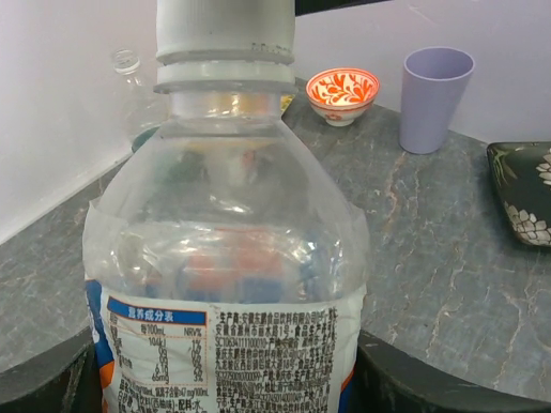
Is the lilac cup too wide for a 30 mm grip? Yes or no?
yes
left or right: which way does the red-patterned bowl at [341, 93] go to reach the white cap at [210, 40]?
left
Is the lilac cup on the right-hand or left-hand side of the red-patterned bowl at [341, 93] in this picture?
right
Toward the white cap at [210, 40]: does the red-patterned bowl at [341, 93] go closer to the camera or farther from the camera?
closer
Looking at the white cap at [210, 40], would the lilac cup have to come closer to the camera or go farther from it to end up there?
closer
